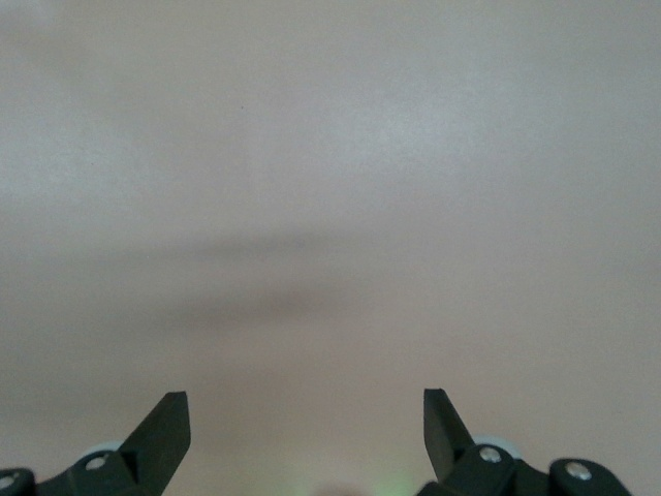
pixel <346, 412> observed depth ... 68.2 centimetres.
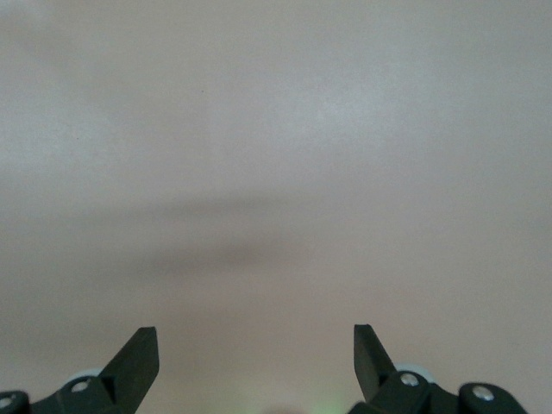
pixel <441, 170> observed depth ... 60.4 centimetres.
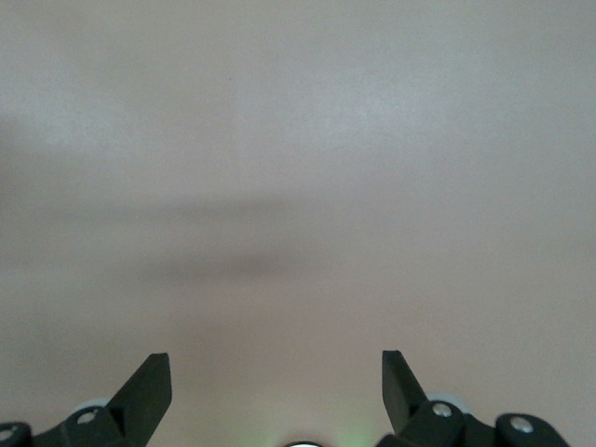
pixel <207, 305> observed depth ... 65.2 centimetres.
